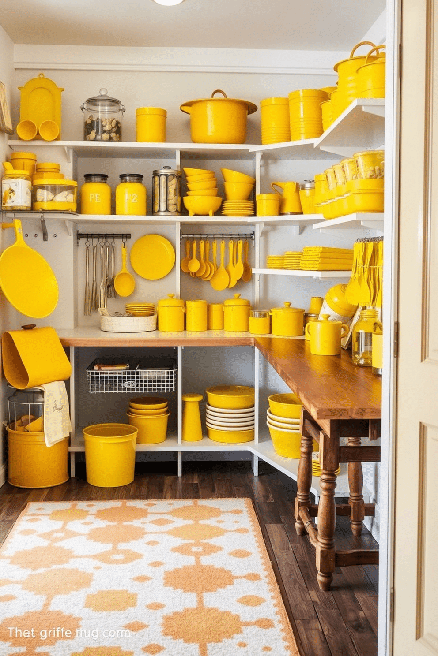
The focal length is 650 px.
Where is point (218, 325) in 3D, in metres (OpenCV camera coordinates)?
(0.00, -0.02, 4.03)

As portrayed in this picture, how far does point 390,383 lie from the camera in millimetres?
1787

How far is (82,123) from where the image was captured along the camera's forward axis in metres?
4.04

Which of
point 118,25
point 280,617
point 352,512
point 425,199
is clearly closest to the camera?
point 425,199

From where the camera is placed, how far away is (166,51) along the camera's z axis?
13.0 feet

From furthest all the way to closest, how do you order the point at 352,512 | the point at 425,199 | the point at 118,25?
1. the point at 118,25
2. the point at 352,512
3. the point at 425,199

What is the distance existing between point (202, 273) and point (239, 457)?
1217 millimetres

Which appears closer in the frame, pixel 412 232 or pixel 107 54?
pixel 412 232

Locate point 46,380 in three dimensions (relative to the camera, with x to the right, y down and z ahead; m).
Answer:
(-0.93, 0.28, 3.48)

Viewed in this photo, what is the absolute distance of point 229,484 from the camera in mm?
3719

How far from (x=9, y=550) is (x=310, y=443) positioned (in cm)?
138

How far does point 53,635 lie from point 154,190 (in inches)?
101

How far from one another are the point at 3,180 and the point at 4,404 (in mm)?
1265

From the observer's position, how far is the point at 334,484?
91.4 inches

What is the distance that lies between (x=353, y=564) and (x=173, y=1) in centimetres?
272

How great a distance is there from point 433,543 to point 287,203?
102 inches

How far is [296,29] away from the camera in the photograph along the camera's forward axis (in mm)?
3639

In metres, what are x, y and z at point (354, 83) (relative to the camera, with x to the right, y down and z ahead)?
(0.52, -0.94, 2.47)

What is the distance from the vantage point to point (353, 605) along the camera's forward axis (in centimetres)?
235

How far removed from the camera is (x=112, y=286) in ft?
13.5

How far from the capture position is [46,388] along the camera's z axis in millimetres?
3471

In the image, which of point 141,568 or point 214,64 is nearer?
point 141,568

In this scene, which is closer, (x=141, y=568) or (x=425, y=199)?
(x=425, y=199)
